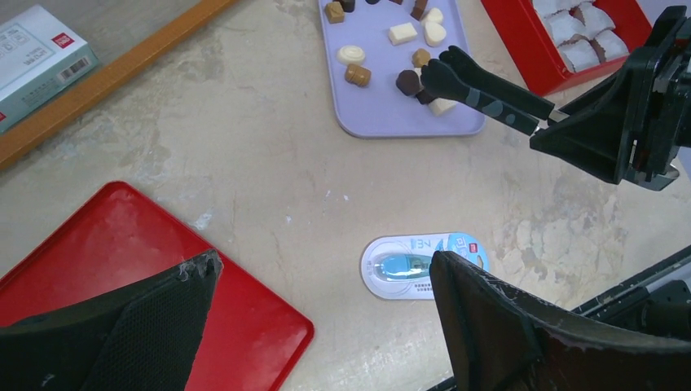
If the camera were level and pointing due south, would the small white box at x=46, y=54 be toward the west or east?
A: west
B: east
B: east

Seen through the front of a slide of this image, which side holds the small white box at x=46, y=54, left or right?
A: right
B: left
B: left

